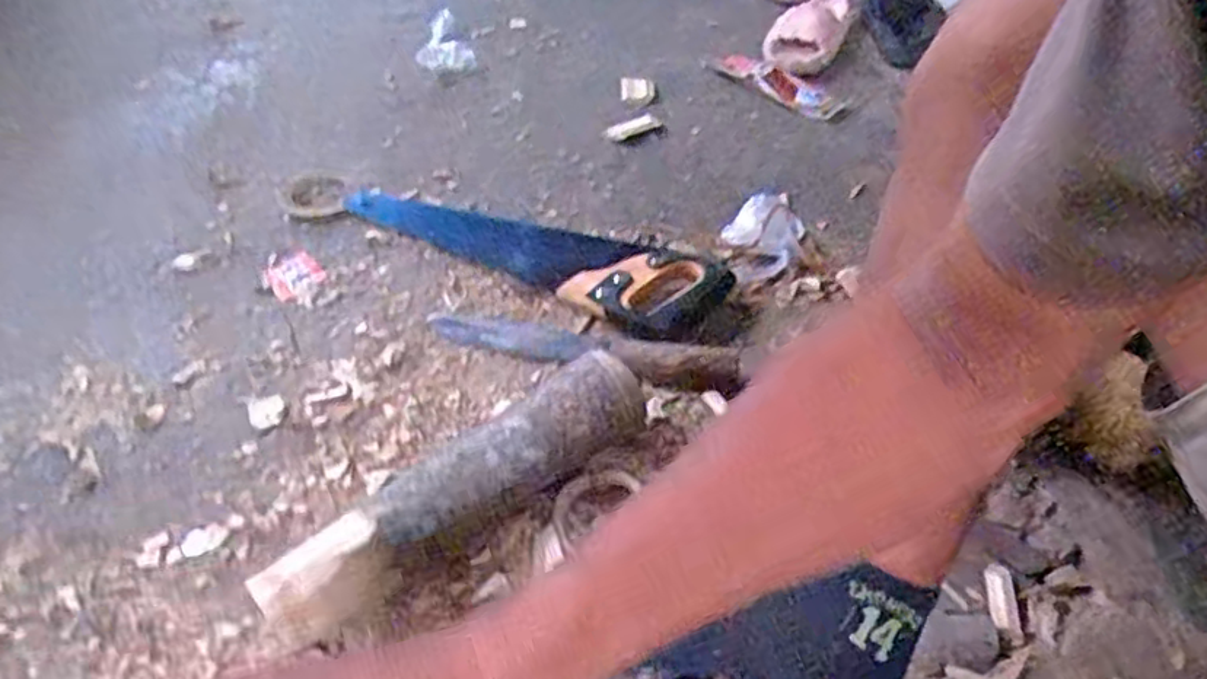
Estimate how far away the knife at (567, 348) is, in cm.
80.3
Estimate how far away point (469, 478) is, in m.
0.624
